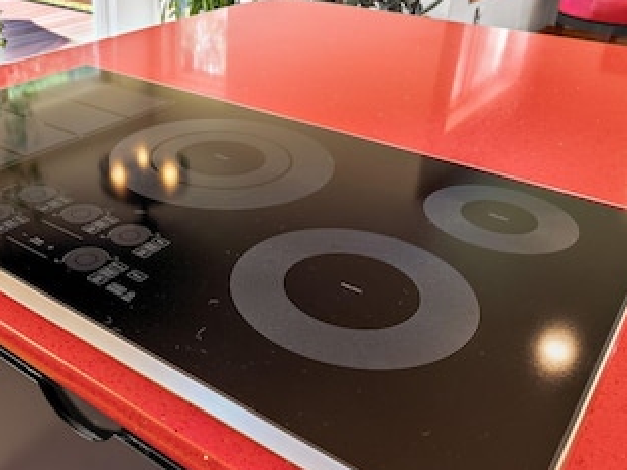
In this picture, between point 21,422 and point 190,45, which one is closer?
point 21,422

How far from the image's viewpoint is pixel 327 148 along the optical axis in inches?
37.9

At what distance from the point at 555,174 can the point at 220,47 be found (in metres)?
0.75

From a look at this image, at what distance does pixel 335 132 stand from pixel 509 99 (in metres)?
0.35

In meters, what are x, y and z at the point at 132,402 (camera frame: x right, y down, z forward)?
(-0.14, 0.13, 0.51)

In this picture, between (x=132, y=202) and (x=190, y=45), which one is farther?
(x=190, y=45)

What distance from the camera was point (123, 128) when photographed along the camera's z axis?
969 millimetres

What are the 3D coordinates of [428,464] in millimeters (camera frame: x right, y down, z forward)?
(73, 151, 476)

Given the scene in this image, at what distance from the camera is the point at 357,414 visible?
51 cm

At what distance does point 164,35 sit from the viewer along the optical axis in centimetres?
148

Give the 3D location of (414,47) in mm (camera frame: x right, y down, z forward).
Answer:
(203, -393, 1466)

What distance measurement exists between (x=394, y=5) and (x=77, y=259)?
2.83 meters

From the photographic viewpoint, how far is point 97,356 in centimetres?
55

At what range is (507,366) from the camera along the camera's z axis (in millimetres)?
578

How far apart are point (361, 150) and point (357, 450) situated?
55 centimetres

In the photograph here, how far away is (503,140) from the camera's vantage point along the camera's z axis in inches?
41.3

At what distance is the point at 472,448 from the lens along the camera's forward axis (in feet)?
1.62

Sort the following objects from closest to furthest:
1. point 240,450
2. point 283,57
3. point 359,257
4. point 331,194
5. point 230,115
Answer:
point 240,450 < point 359,257 < point 331,194 < point 230,115 < point 283,57

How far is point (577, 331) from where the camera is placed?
0.64 meters

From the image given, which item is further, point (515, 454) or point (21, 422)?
point (21, 422)

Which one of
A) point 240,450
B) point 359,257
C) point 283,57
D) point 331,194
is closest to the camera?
point 240,450

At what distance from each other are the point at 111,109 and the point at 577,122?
28.5 inches

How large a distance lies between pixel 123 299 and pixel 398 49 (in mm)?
1015
